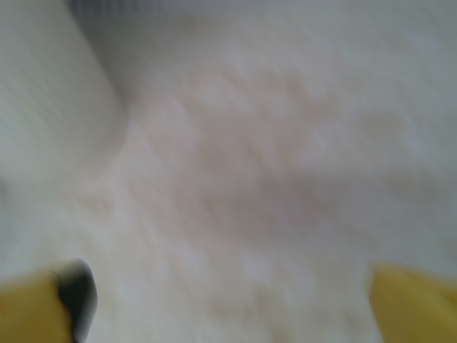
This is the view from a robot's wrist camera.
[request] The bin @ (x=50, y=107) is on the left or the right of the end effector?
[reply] left
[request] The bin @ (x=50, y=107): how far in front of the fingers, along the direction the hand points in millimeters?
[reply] 246 mm
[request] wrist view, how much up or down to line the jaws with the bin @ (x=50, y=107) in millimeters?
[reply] up: 4 mm
